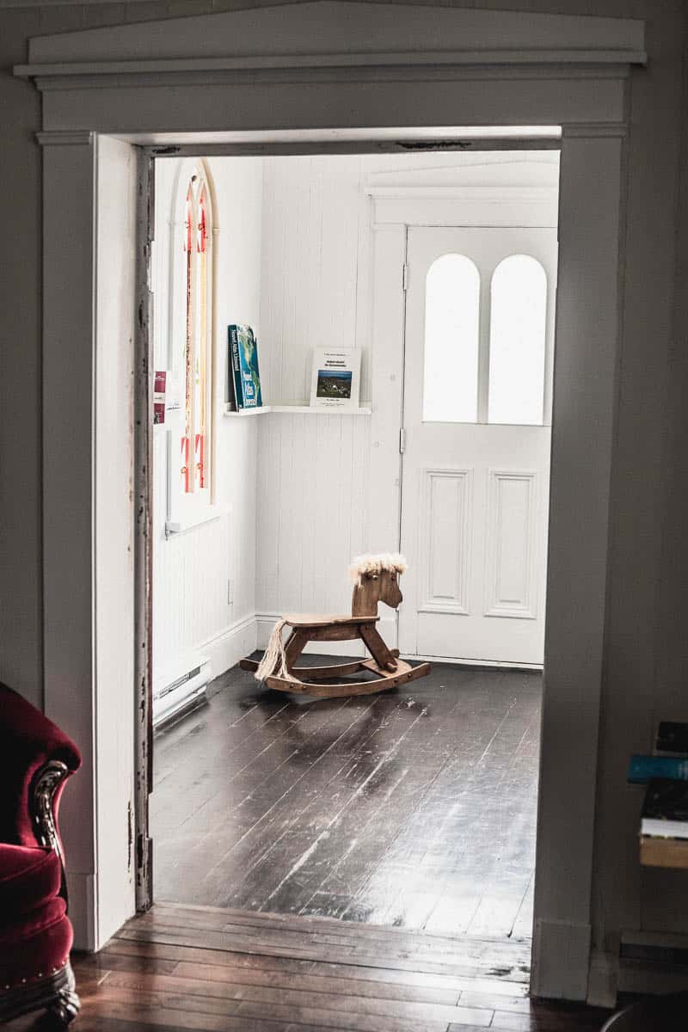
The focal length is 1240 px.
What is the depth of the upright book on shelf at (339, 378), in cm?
697.7
